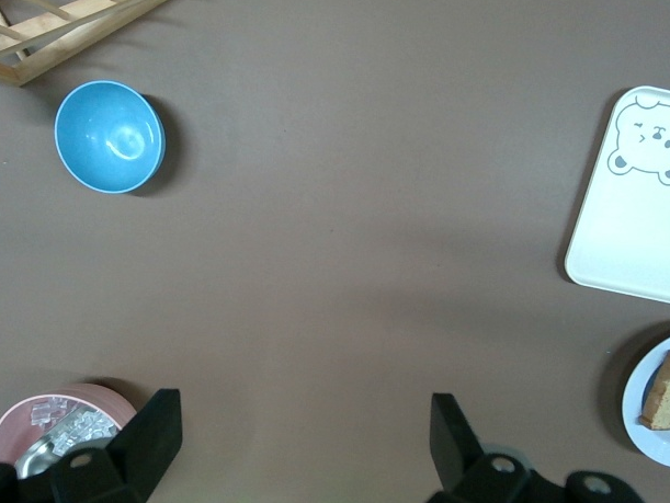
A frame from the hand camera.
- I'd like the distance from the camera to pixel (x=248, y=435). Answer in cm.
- 64.9 centimetres or so.
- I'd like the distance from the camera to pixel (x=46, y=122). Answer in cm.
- 57.2 centimetres or so.
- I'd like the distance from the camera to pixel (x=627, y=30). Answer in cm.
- 53.6 centimetres or so.
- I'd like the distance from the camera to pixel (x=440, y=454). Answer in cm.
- 13.5 centimetres or so.
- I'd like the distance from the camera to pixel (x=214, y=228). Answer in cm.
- 59.2 centimetres or so.
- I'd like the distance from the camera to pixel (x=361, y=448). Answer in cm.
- 64.8 centimetres or so.
